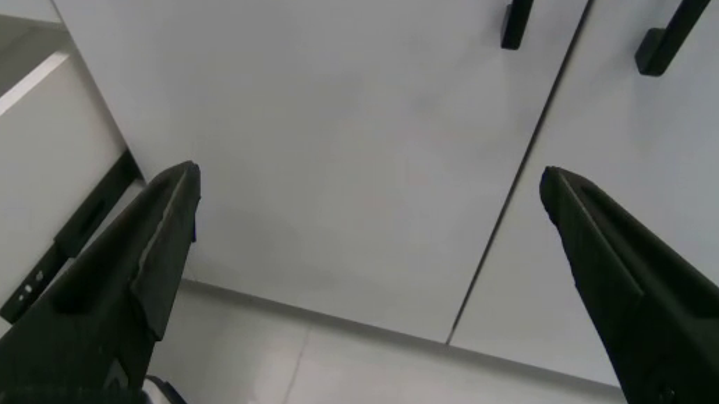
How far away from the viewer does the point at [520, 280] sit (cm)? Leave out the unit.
45.2
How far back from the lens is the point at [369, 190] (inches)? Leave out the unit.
16.2
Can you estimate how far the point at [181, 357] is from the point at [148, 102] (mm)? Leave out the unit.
431
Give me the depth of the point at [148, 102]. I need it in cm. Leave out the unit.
39.6
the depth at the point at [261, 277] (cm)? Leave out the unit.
59.2
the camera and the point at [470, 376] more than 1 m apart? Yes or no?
no
